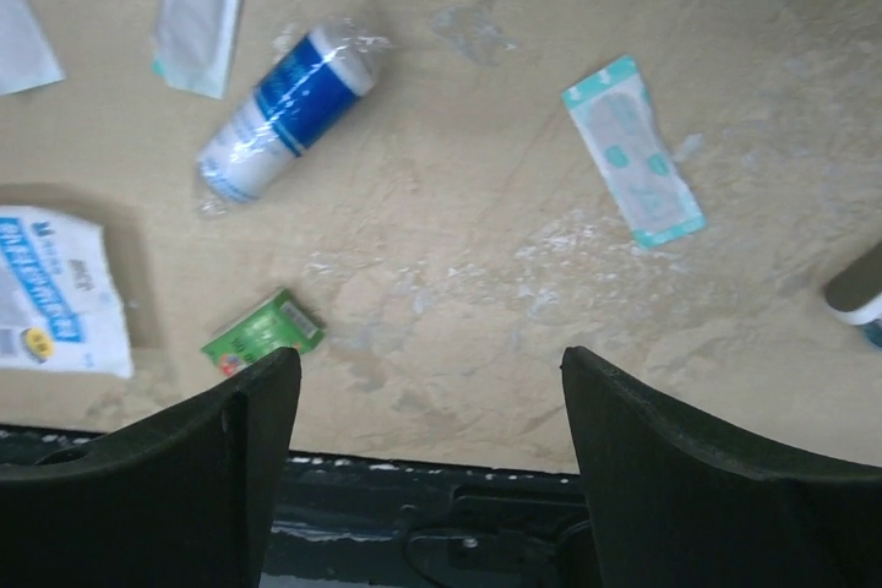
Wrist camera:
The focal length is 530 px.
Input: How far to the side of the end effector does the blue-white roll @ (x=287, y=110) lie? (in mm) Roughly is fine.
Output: 57 to the left
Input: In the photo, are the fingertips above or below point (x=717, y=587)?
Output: above
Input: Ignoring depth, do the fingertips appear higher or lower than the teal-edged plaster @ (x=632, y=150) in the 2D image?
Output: lower
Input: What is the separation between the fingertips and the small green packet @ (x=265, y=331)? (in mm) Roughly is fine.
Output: 153
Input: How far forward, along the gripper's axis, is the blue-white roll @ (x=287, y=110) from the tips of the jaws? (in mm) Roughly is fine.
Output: 109
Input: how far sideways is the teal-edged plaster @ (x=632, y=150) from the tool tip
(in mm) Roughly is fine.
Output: 90 to the right
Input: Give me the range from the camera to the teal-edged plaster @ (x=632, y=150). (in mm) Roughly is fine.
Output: 239
